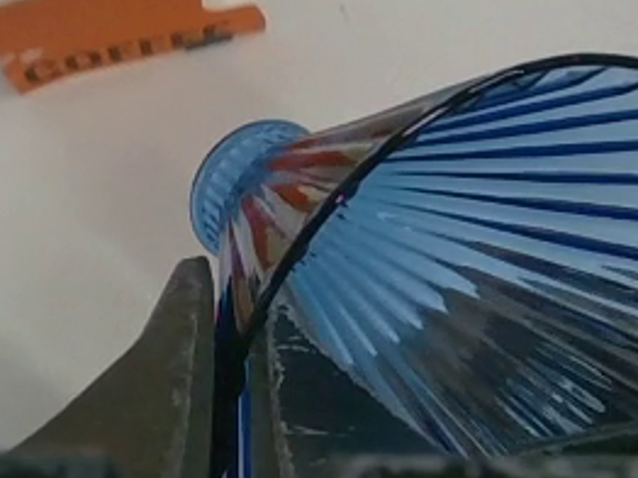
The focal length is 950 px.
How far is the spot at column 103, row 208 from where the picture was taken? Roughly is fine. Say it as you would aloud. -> forty-five centimetres
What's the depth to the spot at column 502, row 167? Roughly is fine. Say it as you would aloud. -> eighteen centimetres
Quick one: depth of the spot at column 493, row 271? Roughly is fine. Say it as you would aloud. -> eighteen centimetres
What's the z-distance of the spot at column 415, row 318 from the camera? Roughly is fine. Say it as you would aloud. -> eighteen centimetres
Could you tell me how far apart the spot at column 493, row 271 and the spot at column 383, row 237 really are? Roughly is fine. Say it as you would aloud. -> two centimetres
